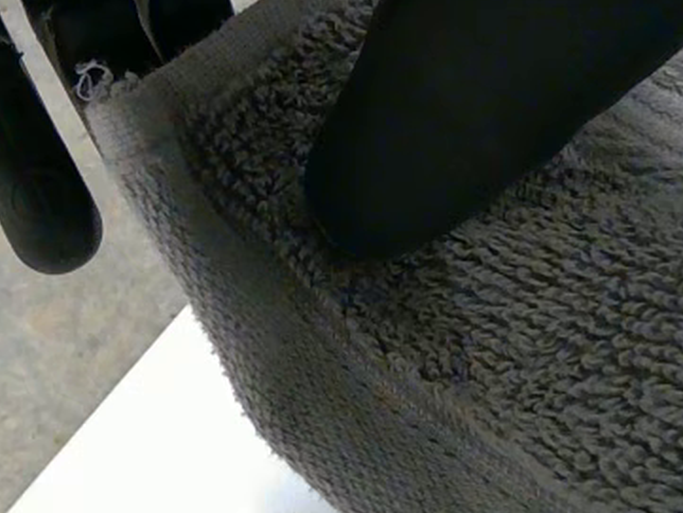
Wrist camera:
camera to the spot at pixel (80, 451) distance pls 427mm
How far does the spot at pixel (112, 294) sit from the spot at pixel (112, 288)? 4mm
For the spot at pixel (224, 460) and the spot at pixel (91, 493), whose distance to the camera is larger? The spot at pixel (91, 493)
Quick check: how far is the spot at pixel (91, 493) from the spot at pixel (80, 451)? 71mm
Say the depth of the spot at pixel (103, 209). 467mm
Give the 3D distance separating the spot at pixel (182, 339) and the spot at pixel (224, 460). 168mm
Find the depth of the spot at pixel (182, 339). 438mm
